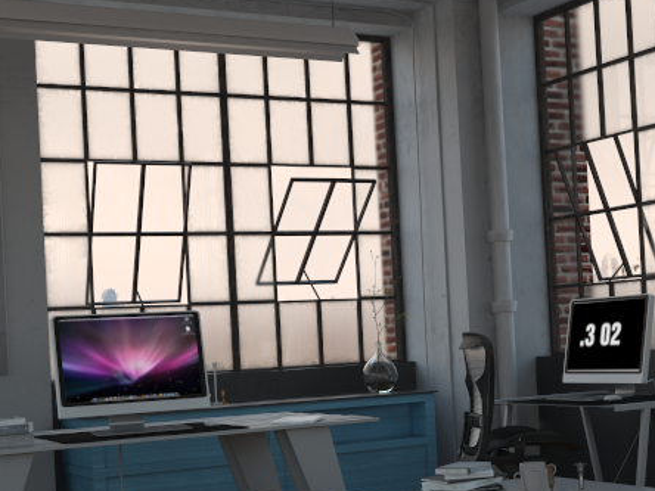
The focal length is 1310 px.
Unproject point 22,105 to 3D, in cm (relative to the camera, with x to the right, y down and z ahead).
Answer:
(-174, -80, 772)

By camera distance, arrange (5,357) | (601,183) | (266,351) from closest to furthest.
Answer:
(5,357) < (601,183) < (266,351)

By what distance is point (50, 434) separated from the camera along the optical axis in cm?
637

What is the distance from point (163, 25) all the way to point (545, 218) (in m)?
3.26

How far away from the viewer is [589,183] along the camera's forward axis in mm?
8170

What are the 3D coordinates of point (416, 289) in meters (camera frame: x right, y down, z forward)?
(0.61, 0.30, 8.91)

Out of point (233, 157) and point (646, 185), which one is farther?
point (233, 157)

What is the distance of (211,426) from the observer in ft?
20.2

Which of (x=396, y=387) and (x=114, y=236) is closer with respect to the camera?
(x=114, y=236)

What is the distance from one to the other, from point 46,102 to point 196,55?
104 cm

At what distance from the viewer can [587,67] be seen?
27.2 feet

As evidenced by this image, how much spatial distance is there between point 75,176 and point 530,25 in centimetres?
313

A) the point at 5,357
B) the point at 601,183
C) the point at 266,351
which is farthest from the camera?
the point at 266,351

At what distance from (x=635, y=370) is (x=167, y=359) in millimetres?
2434

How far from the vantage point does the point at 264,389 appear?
8.41 metres

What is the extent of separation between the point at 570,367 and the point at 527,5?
252cm

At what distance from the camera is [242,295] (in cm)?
857

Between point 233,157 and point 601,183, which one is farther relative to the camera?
point 233,157

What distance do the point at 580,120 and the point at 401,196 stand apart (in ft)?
4.60

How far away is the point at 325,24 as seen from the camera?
8.77 metres

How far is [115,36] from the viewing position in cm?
631

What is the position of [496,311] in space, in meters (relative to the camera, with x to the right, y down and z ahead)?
(1.08, 0.43, 8.32)

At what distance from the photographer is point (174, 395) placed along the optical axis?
623 centimetres
